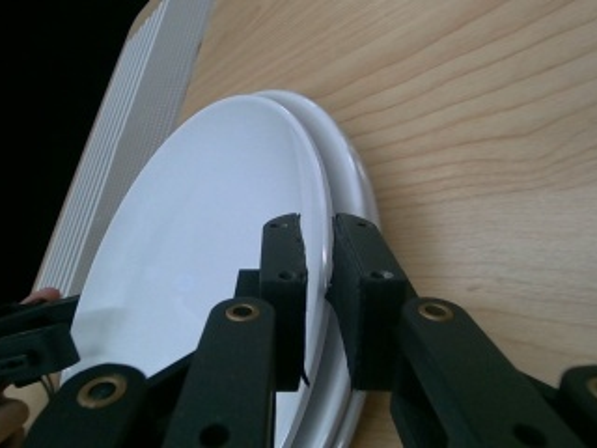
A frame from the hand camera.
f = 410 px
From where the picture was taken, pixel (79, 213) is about 47.0 centimeters away.
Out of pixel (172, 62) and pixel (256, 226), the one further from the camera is pixel (172, 62).
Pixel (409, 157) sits 14.5 centimeters from the camera.
